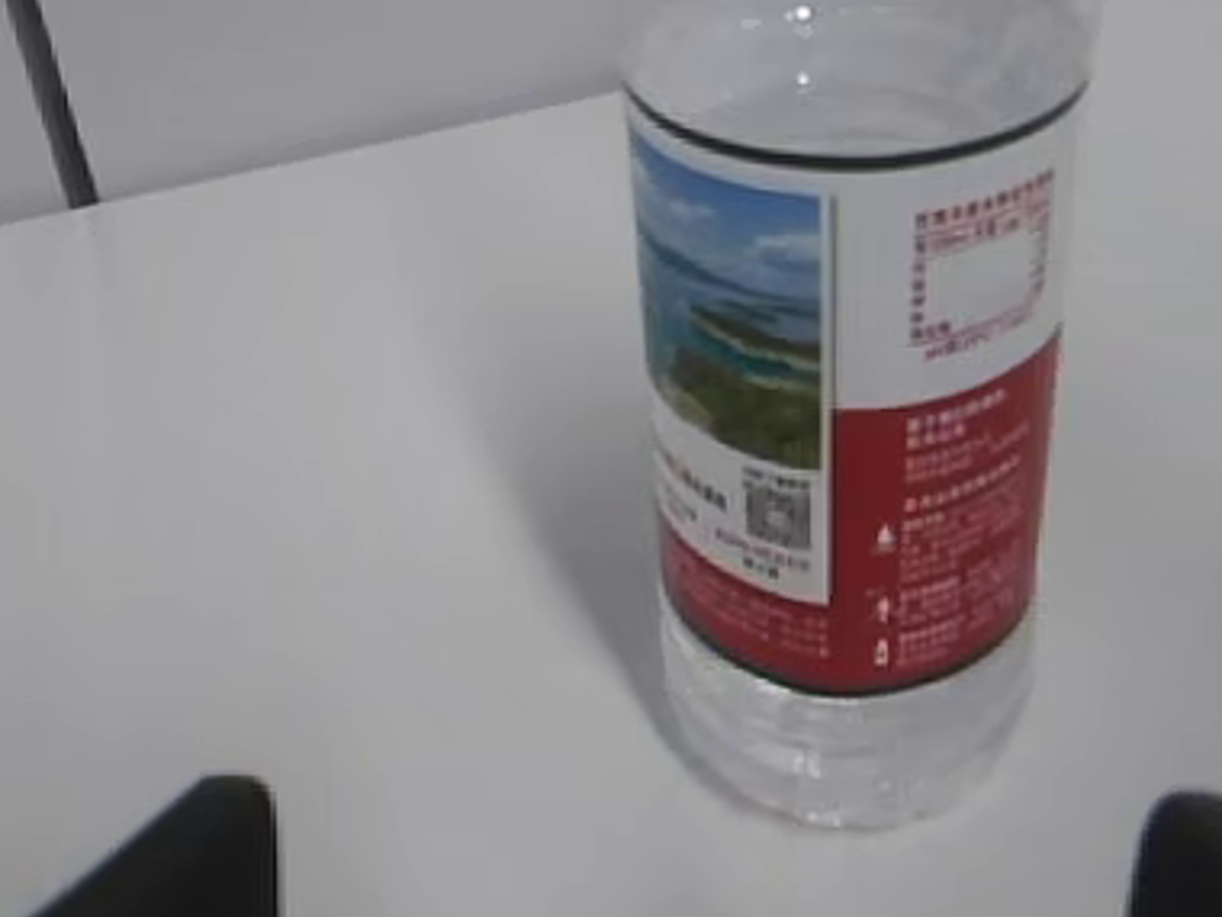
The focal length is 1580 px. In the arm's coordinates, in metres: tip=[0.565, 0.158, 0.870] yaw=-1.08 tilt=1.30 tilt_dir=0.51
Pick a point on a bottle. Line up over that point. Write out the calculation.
Bottle: at (850, 397)
Where the gripper would land: below the image
Gap right in the image ≈ 0.016 m
Gap up in the image ≈ 0.088 m
Image right, in the arm's axes = (cos(yaw), sin(yaw)) = (cos(-1.08), sin(-1.08)) = (0.471, -0.882)
Image up, in the arm's axes = (-sin(yaw), cos(yaw)) = (0.882, 0.471)
Move = gap right × image right + gap up × image up = 0.016 × (0.471, -0.882) + 0.088 × (0.882, 0.471) = (0.085, 0.027) m
New position = tip + move = (0.565, 0.158) + (0.085, 0.027) = (0.650, 0.185) m
Distance to move = √(0.085² + 0.027²) = 0.089 m
Lined up to begin with (within 0.02 m)? 0.089 ≥ 0.02, so no
